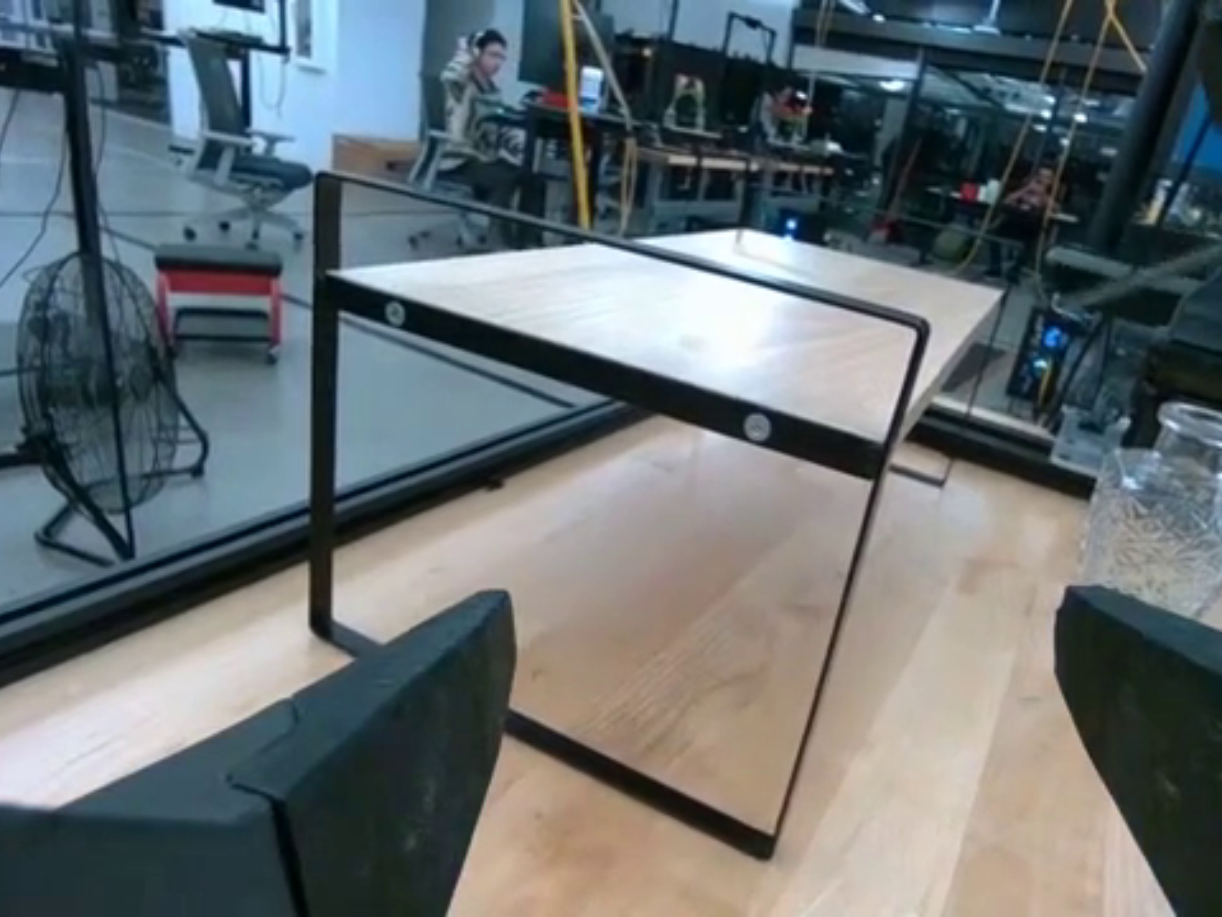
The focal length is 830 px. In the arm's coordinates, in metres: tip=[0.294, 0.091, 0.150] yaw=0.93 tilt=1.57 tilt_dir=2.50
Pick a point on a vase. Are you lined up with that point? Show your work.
Vase: pixel (1172, 520)
Spot straight below the gripper: below the picture
Offset right in the picture ≈ 0.224 m
Offset up in the picture ≈ 0.256 m
Picture right, in the arm's axes = (cos(yaw), sin(yaw)) = (cos(0.93), sin(0.93)) = (0.598, 0.802)
Picture up, in the arm's axes = (-sin(yaw), cos(yaw)) = (-0.802, 0.598)
Move = offset right · picture right + offset up · picture up = 0.224 · (0.598, 0.802) + 0.256 · (-0.802, 0.598) = (-0.071, 0.333) m
Target = tip + move = (0.294, 0.091) + (-0.071, 0.333) = (0.223, 0.424) m
Distance to move = √((-0.071)² + 0.333²) = 0.340 m
Lined up (within 0.02 m)? 0.340 ≥ 0.02, so no
